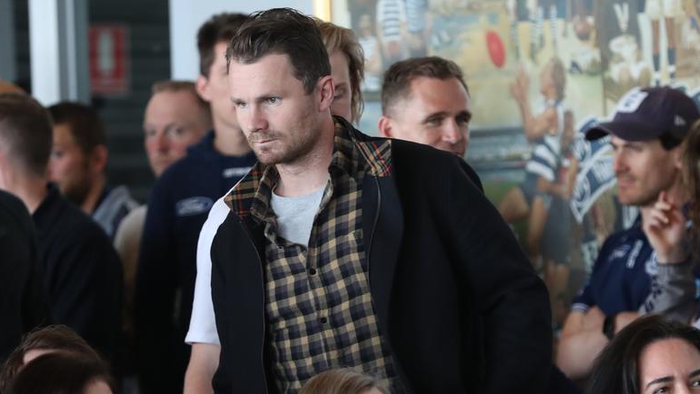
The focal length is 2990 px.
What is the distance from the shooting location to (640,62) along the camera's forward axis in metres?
9.67

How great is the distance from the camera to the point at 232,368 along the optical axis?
6.08m

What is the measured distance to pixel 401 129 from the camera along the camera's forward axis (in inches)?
321

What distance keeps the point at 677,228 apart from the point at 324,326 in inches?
111

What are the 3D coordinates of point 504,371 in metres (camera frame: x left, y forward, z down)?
(-0.30, 5.83, 0.34)

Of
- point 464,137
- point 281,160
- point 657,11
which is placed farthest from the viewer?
point 657,11

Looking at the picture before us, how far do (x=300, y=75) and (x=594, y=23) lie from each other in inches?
162

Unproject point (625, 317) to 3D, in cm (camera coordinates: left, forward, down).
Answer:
(-80, 865, 35)

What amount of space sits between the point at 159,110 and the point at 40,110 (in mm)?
1235

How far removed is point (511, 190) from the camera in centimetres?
1010

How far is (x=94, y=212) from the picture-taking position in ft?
36.7

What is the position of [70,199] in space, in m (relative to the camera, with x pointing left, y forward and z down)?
(1.04, 11.13, 0.01)

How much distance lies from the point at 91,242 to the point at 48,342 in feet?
8.36

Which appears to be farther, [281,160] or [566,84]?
[566,84]

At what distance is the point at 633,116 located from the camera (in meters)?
8.92

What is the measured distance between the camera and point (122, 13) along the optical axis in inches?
527

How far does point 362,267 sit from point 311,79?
0.38 meters

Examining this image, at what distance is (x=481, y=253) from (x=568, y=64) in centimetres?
402

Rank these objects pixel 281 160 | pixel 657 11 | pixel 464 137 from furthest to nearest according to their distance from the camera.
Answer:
1. pixel 657 11
2. pixel 464 137
3. pixel 281 160

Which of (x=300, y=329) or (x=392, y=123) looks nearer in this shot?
(x=300, y=329)

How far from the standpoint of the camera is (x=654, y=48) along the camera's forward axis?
9.64 metres

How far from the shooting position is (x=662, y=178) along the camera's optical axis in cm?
891

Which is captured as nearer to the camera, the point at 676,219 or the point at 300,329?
the point at 300,329
